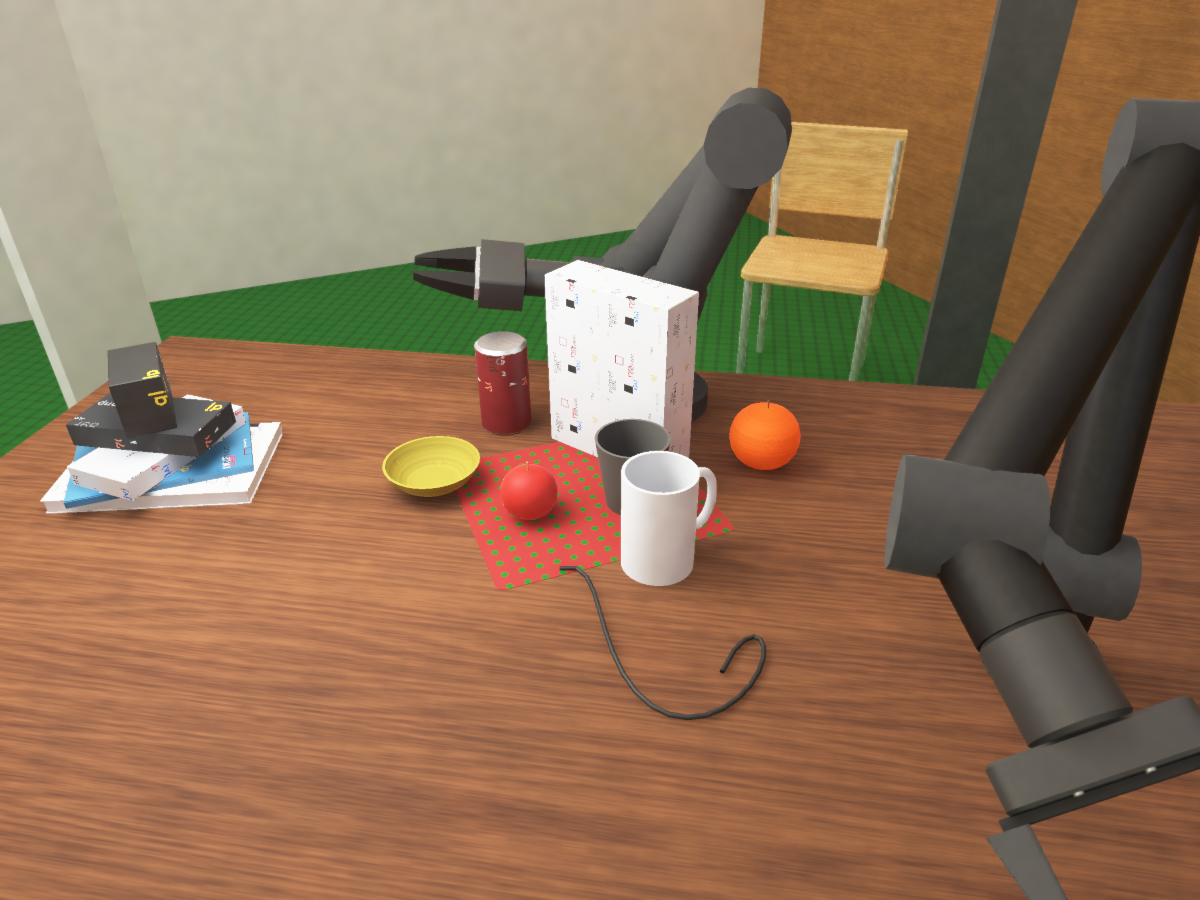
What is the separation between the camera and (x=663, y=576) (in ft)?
2.764

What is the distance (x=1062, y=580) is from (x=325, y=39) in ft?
12.219

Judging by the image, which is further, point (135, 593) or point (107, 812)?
point (135, 593)

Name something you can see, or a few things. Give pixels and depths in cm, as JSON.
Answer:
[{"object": "box", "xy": [140, 390], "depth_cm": 92.0}]

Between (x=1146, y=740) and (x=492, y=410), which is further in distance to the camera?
(x=492, y=410)

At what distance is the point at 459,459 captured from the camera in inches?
40.40

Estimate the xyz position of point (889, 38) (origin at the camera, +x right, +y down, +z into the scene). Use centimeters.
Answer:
(122.7, -174.5, 355.8)

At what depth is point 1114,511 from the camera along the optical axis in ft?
2.130

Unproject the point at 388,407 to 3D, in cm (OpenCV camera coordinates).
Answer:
(-29.3, -5.9, 116.3)

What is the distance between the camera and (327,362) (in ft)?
4.207

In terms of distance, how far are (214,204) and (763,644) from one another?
364.0cm

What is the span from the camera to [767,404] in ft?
3.263

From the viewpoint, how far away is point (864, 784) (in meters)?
0.654

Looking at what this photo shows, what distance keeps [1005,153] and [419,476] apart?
1757mm

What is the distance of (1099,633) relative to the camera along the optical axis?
31.10 inches

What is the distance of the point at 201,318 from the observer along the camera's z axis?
11.769 ft

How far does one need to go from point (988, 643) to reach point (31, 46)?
289.4 cm

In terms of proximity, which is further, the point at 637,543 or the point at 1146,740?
the point at 637,543
